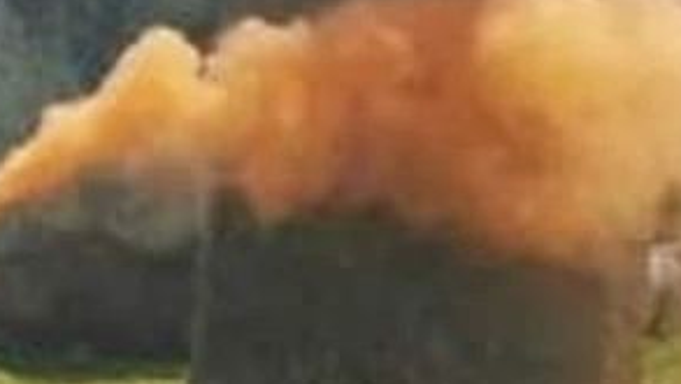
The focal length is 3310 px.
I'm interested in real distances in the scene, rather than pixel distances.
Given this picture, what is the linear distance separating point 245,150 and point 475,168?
1.04m

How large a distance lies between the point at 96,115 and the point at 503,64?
7.46ft

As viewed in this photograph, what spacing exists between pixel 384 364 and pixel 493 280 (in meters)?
0.61

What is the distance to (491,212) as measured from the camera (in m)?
14.0

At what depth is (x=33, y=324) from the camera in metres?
21.3

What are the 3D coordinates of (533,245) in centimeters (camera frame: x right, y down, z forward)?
(81, 23, 1396)

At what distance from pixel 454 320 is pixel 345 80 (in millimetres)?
1117

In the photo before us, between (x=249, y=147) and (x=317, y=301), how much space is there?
0.72m

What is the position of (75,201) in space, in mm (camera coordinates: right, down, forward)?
(-1715, 59, 21560)

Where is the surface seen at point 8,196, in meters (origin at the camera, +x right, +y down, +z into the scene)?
(-1.50, 0.02, 15.08)

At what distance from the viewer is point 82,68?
2301 cm

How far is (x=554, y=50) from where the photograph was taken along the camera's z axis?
13.8 m

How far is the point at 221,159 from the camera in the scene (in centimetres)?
1439

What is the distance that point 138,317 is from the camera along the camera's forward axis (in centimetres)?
2112

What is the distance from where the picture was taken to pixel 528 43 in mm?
13836

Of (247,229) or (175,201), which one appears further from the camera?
(175,201)

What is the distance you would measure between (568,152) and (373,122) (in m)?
0.84

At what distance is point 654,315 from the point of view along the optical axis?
20309mm

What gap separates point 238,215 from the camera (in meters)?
14.4

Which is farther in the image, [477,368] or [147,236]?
[147,236]
